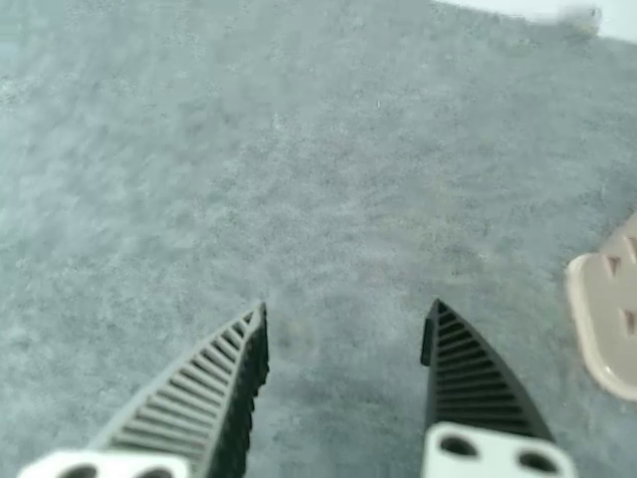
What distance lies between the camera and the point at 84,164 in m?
0.235

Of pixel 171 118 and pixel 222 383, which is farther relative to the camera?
pixel 171 118

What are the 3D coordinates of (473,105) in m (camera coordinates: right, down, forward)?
(0.096, -0.084, 0.278)

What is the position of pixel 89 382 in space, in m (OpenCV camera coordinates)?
(-0.090, 0.056, 0.178)

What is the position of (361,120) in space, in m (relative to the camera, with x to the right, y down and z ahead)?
(0.026, -0.071, 0.265)

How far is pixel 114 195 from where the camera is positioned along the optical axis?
0.738 feet

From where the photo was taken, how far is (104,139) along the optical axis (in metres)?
0.245

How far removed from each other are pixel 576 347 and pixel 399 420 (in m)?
0.088

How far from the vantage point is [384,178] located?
242mm

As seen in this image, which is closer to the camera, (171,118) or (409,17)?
(171,118)

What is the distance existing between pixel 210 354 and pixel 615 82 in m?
0.323

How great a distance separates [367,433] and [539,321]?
0.095m

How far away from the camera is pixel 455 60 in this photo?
301mm

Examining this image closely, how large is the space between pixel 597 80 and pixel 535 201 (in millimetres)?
123

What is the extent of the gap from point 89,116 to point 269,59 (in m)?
0.114

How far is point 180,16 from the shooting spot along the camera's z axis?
0.312m

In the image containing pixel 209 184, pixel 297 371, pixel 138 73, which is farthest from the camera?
pixel 138 73

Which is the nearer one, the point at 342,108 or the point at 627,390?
the point at 627,390

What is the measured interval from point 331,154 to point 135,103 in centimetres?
11.9

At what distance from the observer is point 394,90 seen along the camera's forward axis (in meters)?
0.281

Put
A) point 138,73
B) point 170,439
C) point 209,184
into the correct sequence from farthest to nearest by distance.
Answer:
point 138,73 → point 209,184 → point 170,439

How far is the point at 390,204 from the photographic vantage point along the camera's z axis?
233 millimetres

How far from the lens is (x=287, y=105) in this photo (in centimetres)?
26.8
